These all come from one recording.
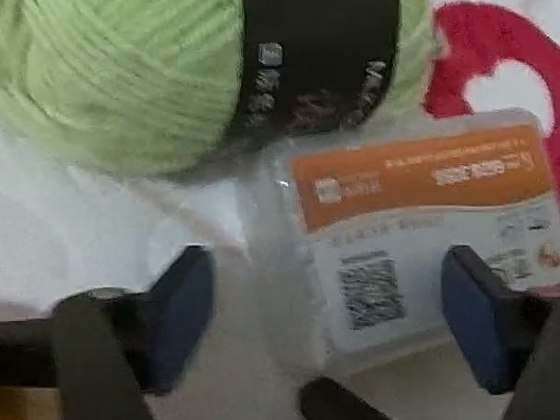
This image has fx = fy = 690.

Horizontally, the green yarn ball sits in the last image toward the left.
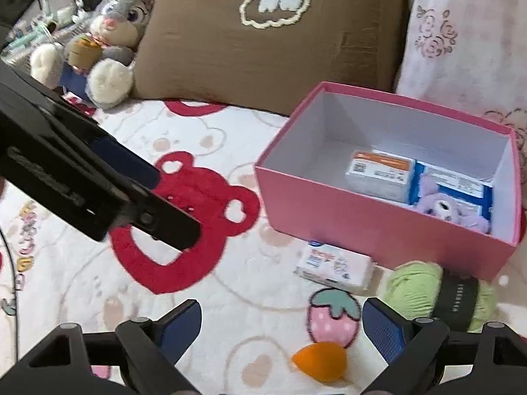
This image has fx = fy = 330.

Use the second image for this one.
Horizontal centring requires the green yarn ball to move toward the left.
